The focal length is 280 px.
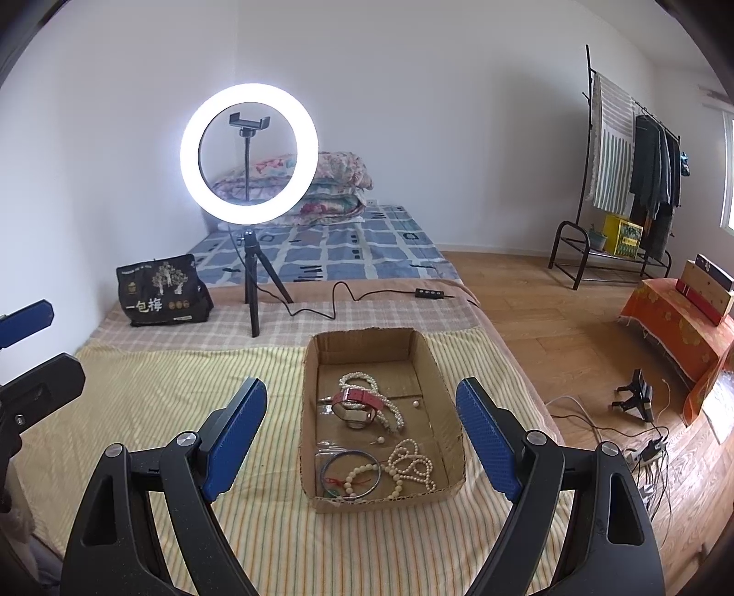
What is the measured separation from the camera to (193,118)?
33.6 cm

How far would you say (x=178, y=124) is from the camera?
773mm

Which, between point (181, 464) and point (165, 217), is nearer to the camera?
point (181, 464)

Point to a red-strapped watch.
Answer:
(356,404)

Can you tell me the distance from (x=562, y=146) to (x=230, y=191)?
2.121 m

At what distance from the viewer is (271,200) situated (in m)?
0.450

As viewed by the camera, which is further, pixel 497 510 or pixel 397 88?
pixel 397 88

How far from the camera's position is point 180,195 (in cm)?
91.1

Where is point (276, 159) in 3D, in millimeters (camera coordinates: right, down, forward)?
(-378, -650, 1105)

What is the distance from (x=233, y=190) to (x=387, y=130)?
94.3 centimetres

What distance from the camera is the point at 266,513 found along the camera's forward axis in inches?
9.44

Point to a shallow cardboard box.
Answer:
[317, 394]

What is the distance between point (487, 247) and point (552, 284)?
542 mm

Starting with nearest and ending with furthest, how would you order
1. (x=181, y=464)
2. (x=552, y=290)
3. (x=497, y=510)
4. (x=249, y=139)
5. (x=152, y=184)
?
(x=181, y=464) → (x=497, y=510) → (x=249, y=139) → (x=152, y=184) → (x=552, y=290)

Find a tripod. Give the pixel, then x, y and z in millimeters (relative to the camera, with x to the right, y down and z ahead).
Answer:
(251, 277), at (-212, -54, 515)

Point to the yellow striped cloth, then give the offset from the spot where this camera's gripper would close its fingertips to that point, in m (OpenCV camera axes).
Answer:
[161,404], offset (-0.325, 0.124, 0.224)

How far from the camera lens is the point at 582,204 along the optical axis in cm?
133.3

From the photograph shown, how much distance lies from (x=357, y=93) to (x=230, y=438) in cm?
174.6

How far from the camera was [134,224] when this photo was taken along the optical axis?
2.136 ft

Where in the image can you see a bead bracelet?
[360,475]

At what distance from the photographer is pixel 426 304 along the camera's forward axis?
62.0cm

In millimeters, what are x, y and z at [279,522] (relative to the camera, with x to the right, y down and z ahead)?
(-90, 238, 232)

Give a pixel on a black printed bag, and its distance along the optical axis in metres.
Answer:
[161,291], 0.514 metres
